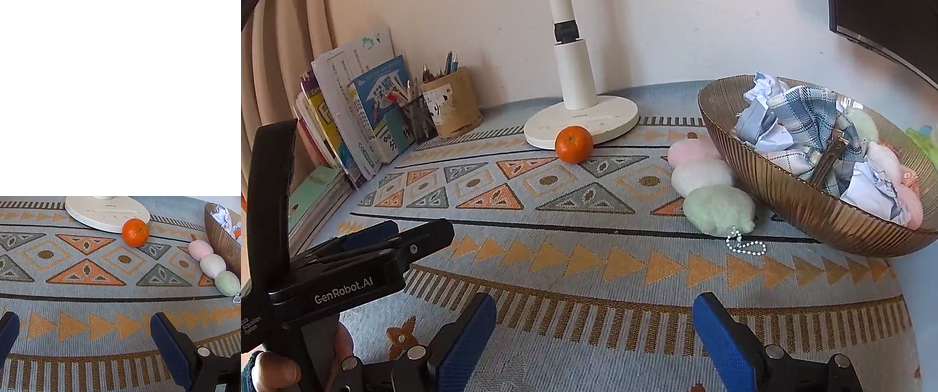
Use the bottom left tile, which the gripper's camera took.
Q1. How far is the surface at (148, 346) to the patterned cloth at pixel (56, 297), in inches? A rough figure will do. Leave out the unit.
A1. 4

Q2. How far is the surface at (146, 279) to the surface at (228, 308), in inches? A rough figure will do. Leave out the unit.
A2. 5

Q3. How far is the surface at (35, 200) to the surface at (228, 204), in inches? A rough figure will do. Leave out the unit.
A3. 22

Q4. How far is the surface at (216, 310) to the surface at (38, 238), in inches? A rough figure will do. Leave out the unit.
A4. 10

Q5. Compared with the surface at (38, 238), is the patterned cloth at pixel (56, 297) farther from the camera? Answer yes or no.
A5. No

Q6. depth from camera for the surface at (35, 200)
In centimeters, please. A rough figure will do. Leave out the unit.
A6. 27

